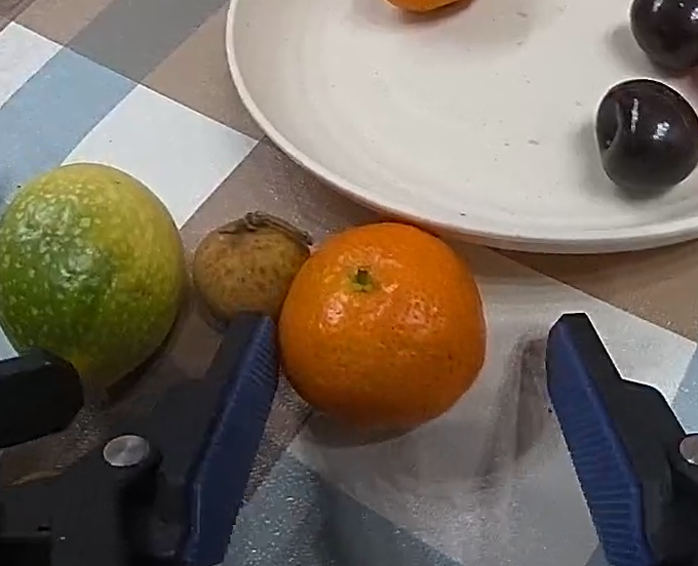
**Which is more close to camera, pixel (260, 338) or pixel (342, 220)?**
Pixel (260, 338).

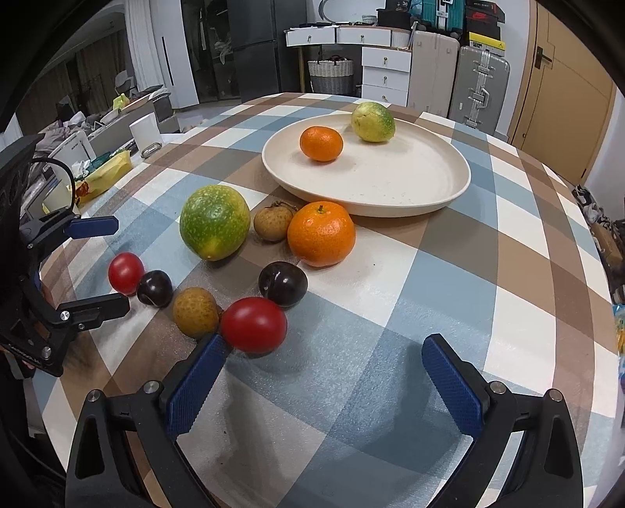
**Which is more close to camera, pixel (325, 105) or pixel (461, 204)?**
Pixel (461, 204).

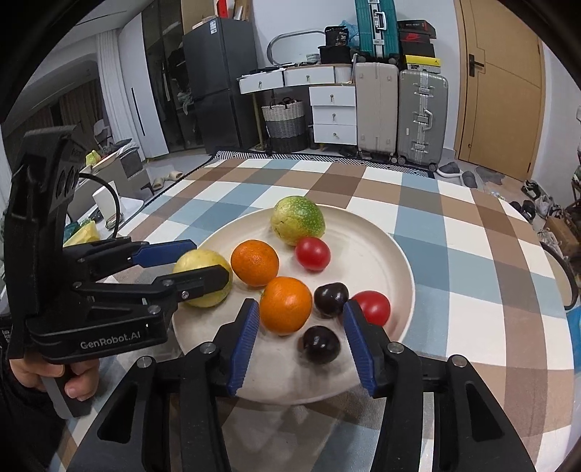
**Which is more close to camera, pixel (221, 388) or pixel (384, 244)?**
Pixel (221, 388).

